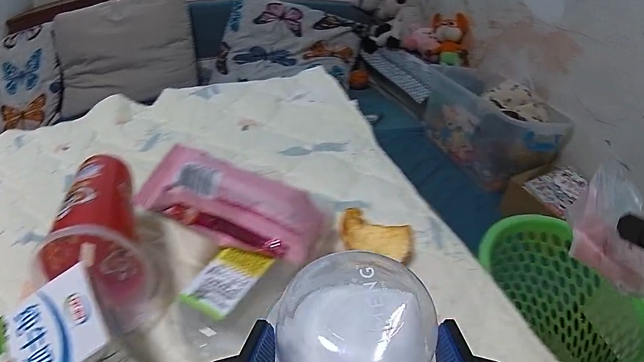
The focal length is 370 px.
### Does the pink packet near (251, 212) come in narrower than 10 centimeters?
Yes

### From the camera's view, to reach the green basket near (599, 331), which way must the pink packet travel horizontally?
right

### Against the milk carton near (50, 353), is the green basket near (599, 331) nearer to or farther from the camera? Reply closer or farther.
farther

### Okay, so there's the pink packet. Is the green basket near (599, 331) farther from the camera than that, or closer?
farther

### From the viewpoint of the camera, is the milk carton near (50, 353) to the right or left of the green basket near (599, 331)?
left

